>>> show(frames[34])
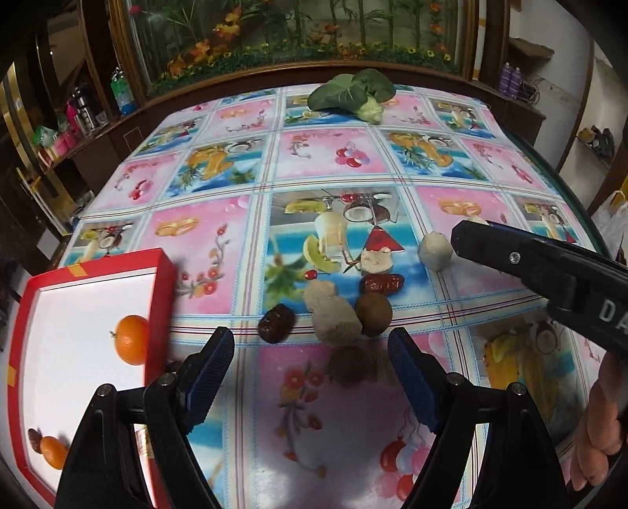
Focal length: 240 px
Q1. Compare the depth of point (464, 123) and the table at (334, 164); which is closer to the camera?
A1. the table at (334, 164)

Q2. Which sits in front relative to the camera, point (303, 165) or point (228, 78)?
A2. point (303, 165)

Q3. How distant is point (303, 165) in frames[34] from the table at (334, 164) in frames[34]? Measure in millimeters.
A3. 34 mm

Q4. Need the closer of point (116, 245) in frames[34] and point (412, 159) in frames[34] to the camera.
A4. point (116, 245) in frames[34]

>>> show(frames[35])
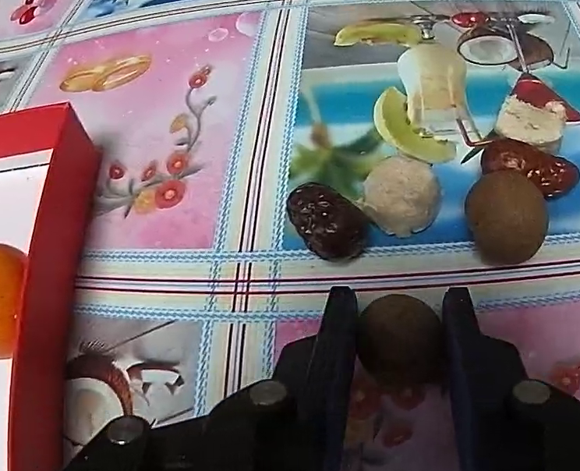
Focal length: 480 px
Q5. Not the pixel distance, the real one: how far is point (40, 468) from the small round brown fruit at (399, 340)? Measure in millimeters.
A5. 105 mm

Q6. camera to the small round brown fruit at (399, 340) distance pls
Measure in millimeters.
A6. 111 mm

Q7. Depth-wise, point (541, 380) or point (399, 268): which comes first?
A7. point (541, 380)

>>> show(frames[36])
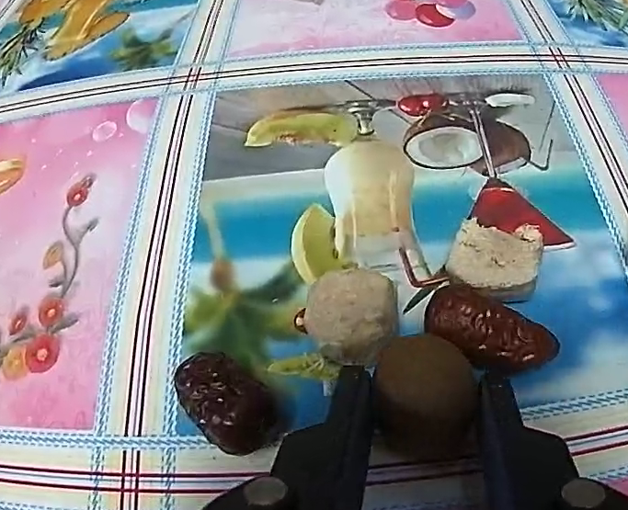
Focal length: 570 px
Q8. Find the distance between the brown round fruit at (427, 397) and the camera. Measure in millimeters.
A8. 109 mm

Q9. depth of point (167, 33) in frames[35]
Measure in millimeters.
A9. 220 mm

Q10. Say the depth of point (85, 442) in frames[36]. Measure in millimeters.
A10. 130 mm

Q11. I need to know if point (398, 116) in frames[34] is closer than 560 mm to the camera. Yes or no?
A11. yes

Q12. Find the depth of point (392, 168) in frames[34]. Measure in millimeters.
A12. 245 mm

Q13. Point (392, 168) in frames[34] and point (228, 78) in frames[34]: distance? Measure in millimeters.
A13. 1085 mm

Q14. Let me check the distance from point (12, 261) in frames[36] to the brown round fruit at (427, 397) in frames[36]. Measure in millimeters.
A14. 137 mm

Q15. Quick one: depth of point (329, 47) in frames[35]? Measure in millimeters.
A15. 192 mm

